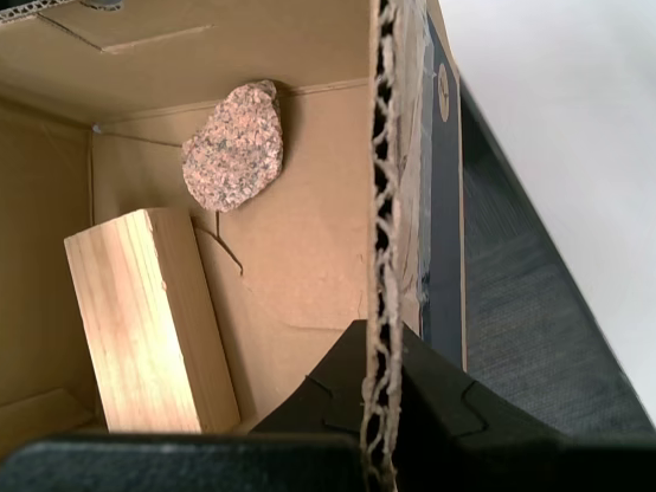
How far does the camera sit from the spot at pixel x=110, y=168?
268 mm
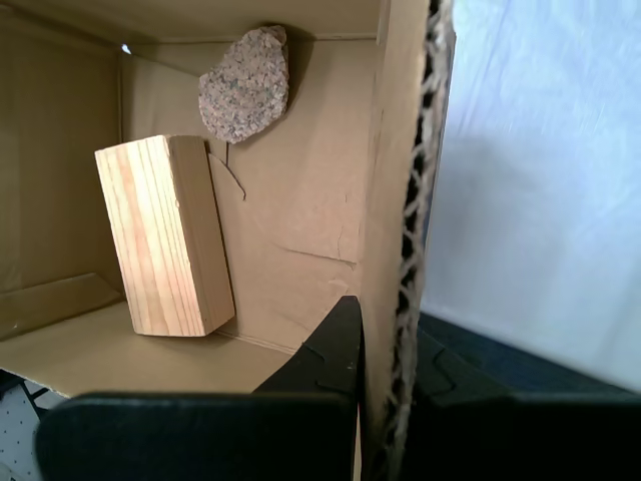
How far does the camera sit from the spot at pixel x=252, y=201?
245 mm
